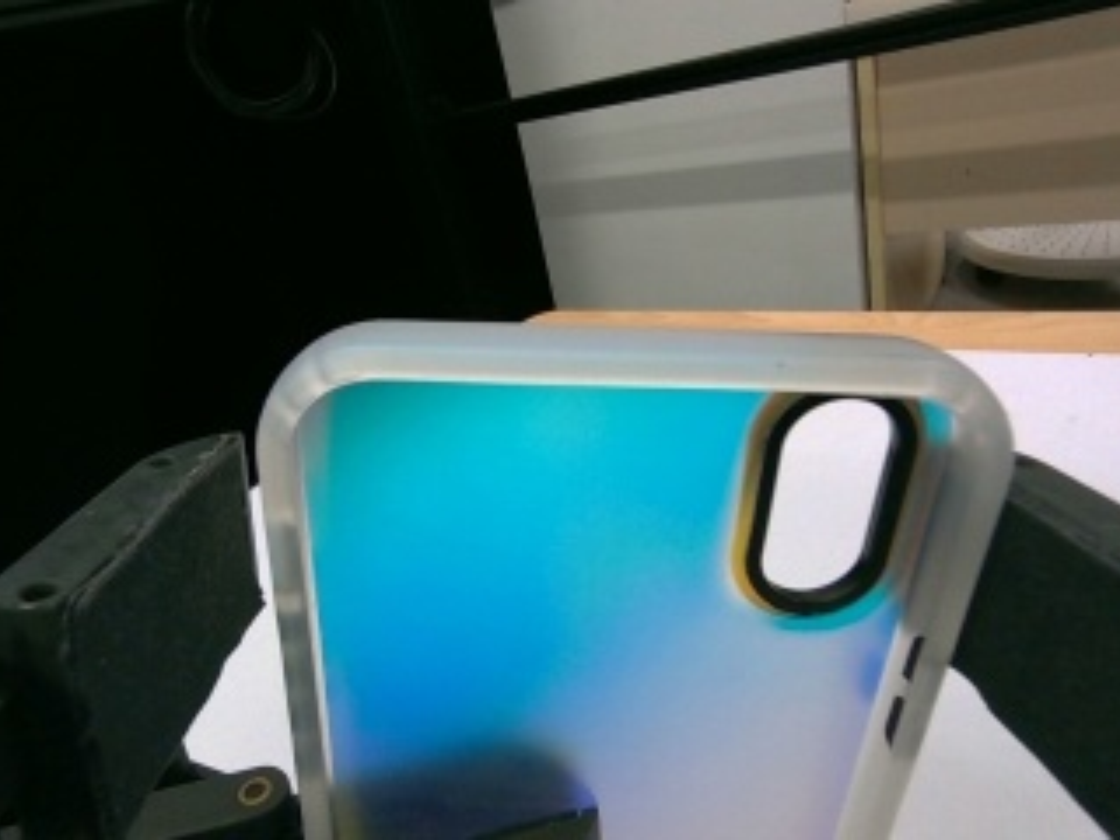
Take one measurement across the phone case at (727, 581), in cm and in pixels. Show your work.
Real size ≈ 7.1 cm
Edges: (274, 581), (971, 581)
Apparent size = 971 - 274 = 697 px
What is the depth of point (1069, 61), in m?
1.111
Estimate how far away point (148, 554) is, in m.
0.074
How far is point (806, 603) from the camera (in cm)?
9.0
